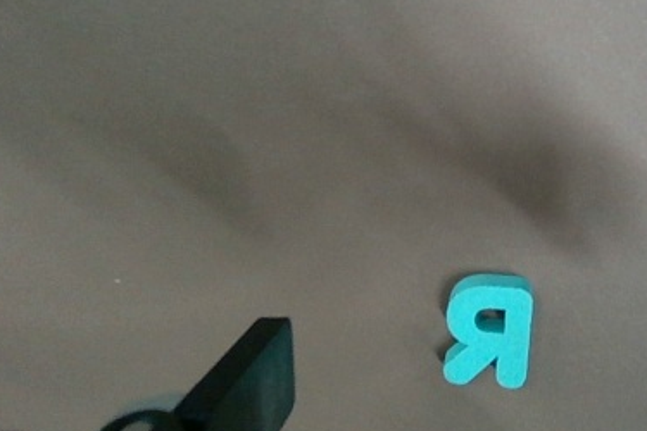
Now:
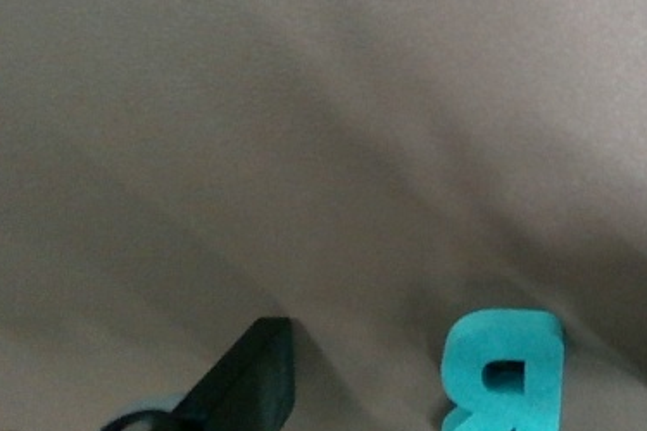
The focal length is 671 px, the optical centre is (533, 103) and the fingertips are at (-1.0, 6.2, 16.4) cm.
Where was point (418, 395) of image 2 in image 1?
[424, 330]
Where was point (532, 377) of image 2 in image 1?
[510, 322]
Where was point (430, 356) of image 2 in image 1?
[434, 300]
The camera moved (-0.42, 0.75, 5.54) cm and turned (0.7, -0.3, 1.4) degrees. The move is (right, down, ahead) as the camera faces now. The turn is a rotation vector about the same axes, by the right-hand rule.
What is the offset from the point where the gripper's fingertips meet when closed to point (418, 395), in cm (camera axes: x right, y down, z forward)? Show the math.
Match in image 1: (424, 330)
Lens distortion: small
Corrected for the turn = (424, 330) rotated by (-0.7, 0.3, -1.4) degrees = (433, 342)
Parallax in y = 342 − 395 = -53 px
Pixels from centre = 342 − 103 = 239 px
Depth = (focal length × move down − pixels from centre × move ahead) / parallax = (671 × 0.75 − 239 × 5.54) / (-53) = (503.25 − 1324.06) / (-53) = -820.81 / (-53) = 15.5 cm
Right of the camera = (x − centre x) × depth / focal length = (418 − 533) × 15.5 / 671 = -2.7 cm
Down from the camera = (y − centre y) × depth / focal length = (395 − 103) × 15.5 / 671 = 6.7 cm
Offset = (right, down, depth) − fingertips = (-2.7, 6.7, 15.5) − (-1.0, 6.2, 16.4) = (-1.7, 0.5, -0.9) cm
Between the fingers? yes
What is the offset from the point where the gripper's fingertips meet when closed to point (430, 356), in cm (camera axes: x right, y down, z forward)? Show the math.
Match in image 1: (434, 300)
Lens distortion: small
Corrected for the turn = (434, 300) rotated by (-0.7, 0.3, -1.4) degrees = (442, 311)
Parallax in y = 311 − 356 = -45 px
Pixels from centre = 311 − 103 = 208 px
Depth = (focal length × move down − pixels from centre × move ahead) / parallax = (671 × 0.75 − 208 × 5.54) / (-45) = (503.25 − 1152.32) / (-45) = -649.07 / (-45) = 14.4 cm
Right of the camera = (x − centre x) × depth / focal length = (430 − 533) × 14.4 / 671 = -2.2 cm
Down from the camera = (y − centre y) × depth / focal length = (356 − 103) × 14.4 / 671 = 5.4 cm
Offset = (right, down, depth) − fingertips = (-2.2, 5.4, 14.4) − (-1.0, 6.2, 16.4) = (-1.2, -0.8, -2.0) cm
Between the fingers? yes
